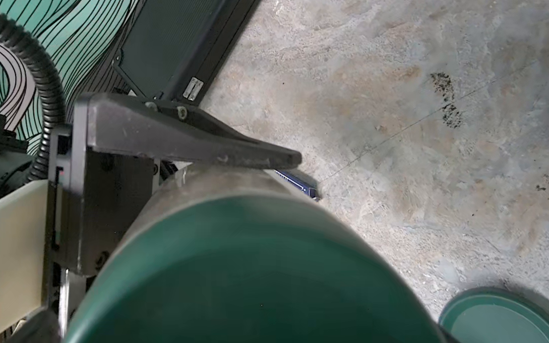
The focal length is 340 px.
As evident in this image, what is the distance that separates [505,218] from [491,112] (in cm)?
8.6

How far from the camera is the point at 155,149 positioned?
0.400 feet

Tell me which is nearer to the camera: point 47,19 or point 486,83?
point 486,83

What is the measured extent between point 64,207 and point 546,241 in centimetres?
33.9

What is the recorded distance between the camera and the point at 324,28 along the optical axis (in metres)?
0.429

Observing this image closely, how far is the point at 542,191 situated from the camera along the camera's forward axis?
0.310 m

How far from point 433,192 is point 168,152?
0.289m

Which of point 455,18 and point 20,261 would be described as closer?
point 20,261

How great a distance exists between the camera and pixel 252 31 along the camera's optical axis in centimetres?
48.9

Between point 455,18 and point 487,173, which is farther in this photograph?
point 455,18

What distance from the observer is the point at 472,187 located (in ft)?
1.088

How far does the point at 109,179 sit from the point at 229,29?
401 millimetres

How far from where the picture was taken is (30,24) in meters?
0.501

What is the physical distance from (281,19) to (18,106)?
503mm

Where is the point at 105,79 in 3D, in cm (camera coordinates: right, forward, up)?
(-35.3, 64.7, 17.9)

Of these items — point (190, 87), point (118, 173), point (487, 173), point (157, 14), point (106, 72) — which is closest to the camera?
point (118, 173)

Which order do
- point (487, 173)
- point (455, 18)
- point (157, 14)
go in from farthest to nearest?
point (157, 14), point (455, 18), point (487, 173)

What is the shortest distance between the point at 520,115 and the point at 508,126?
0.48 inches

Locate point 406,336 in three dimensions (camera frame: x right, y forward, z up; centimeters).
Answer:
(2.3, 7.0, -2.7)

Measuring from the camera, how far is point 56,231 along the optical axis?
0.426 feet

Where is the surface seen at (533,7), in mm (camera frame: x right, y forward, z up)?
(225, 330, 138)

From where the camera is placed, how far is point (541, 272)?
0.993ft

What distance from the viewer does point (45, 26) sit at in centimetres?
51.7
